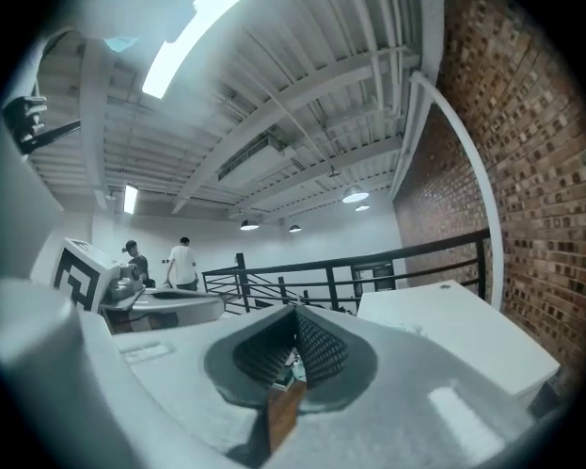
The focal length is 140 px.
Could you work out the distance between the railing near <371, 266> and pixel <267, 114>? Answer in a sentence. The estimated distance from pixel <267, 114> to the railing near <371, 266> is 6.71 m.
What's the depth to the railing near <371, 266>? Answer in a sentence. From the viewpoint of this photo, the railing near <371, 266> is 6.00 m away.
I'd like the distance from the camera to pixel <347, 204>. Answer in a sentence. Seen from the camera, pixel <347, 204> lies at a depth of 5.97 m.
